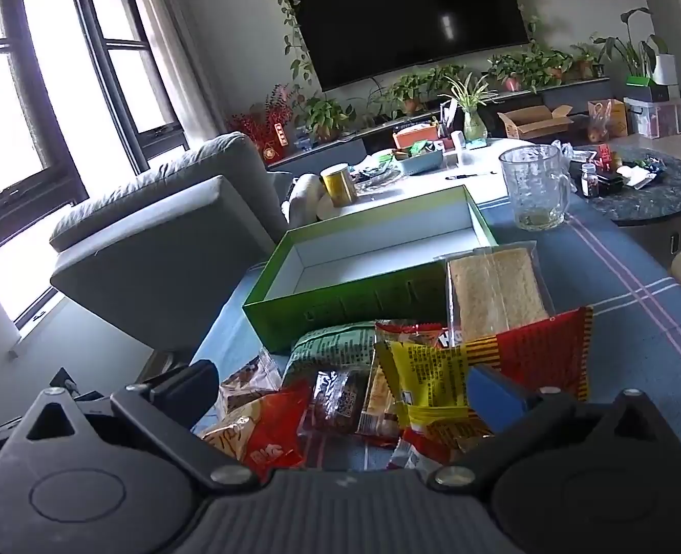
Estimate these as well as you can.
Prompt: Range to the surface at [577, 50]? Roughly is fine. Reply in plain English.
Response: The estimated depth of the surface at [577, 50] from the camera is 212 centimetres.

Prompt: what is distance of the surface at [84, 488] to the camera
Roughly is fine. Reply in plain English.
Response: The distance from the camera to the surface at [84, 488] is 4 centimetres.

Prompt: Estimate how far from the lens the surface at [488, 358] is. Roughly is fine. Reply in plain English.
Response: The estimated depth of the surface at [488, 358] from the camera is 21 centimetres.

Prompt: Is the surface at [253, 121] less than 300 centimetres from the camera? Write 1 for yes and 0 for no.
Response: 1

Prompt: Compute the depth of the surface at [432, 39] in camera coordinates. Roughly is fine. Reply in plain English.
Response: In camera coordinates, the surface at [432, 39] has a depth of 224 centimetres.

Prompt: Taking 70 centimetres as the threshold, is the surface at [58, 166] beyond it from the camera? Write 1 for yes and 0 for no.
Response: 1

